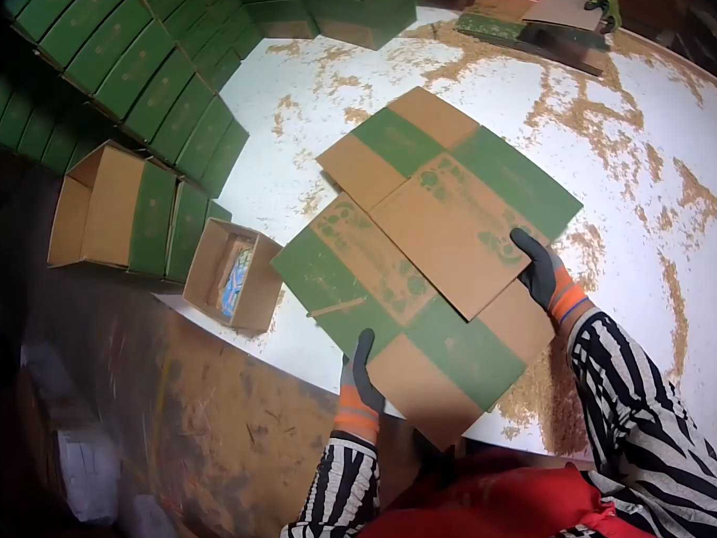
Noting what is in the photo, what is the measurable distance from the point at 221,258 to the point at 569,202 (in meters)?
0.686

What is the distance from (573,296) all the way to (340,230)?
39.3cm

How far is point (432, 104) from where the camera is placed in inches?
23.60

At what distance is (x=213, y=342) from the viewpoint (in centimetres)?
167.0

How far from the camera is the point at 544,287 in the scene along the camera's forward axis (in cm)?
41.9

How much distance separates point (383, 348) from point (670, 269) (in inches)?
24.40

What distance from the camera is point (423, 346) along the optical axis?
0.476 m

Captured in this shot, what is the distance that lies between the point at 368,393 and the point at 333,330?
0.120 metres

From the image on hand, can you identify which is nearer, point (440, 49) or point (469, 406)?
point (469, 406)

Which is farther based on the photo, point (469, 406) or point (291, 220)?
point (291, 220)

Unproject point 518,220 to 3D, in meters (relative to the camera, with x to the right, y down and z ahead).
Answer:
(0.252, -0.079, 0.469)

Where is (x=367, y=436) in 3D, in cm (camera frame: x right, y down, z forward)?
(0.4, 23.4, 41.5)

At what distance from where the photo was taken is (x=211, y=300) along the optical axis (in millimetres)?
662

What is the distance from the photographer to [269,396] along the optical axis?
4.884 feet

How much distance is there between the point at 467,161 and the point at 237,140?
0.596 m

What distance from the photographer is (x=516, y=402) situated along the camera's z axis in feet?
1.593

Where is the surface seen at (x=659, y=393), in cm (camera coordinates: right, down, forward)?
(32.1, 14.3, 22.0)

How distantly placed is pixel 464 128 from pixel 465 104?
171mm

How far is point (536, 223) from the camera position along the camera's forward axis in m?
0.459

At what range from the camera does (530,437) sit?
1.527ft

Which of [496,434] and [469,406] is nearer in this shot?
[469,406]
